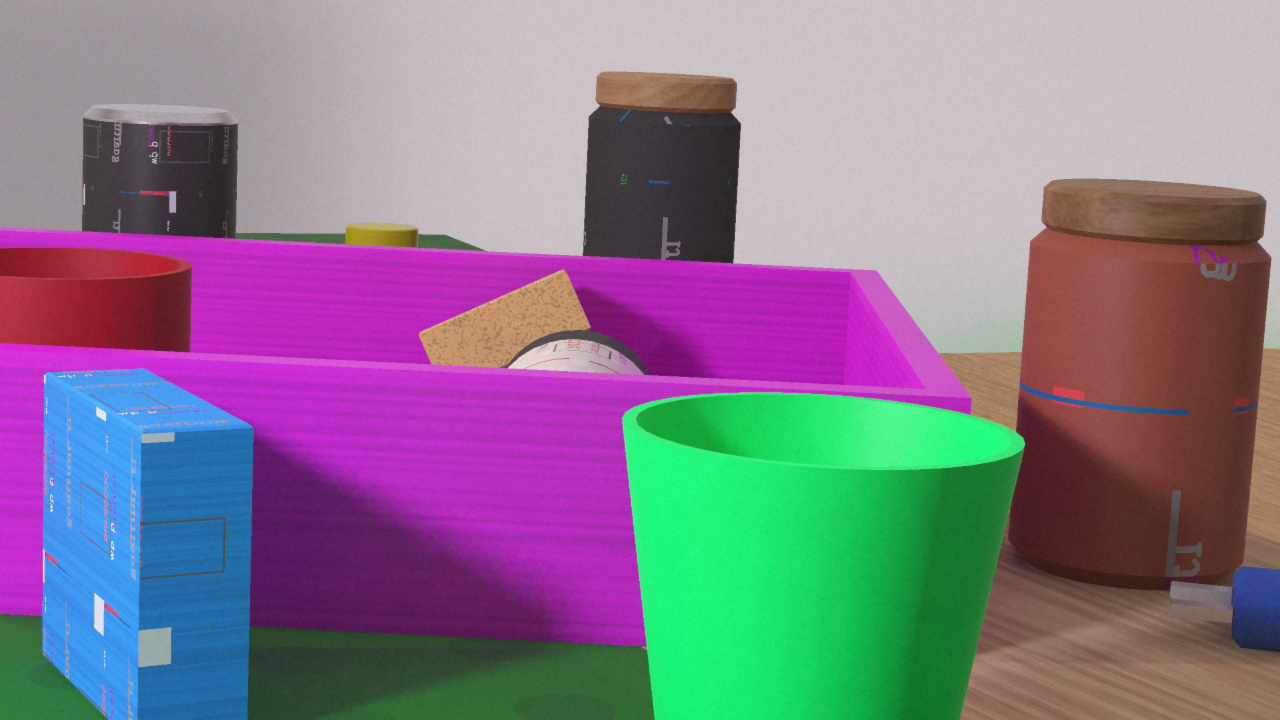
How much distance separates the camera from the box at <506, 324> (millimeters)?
The camera is 822 millimeters from the box at <506, 324>.
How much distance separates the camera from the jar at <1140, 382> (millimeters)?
The camera is 709 millimeters from the jar at <1140, 382>.
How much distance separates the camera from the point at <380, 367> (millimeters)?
The camera is 625 millimeters from the point at <380, 367>.
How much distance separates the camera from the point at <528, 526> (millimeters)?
The camera is 630 millimeters from the point at <528, 526>.
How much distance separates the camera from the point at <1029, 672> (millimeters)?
The camera is 627 millimeters from the point at <1029, 672>.
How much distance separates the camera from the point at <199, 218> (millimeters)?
The camera is 969 millimeters from the point at <199, 218>.
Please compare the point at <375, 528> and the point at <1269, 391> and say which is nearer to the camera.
The point at <375, 528>.
